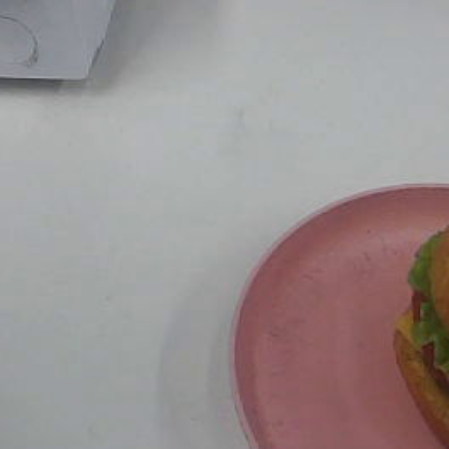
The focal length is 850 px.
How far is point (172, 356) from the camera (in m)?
0.401
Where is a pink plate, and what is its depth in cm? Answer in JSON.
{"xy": [341, 439], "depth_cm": 35.7}
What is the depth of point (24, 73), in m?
0.495
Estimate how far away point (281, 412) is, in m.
0.362
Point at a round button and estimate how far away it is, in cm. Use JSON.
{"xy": [4, 39], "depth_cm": 47.7}
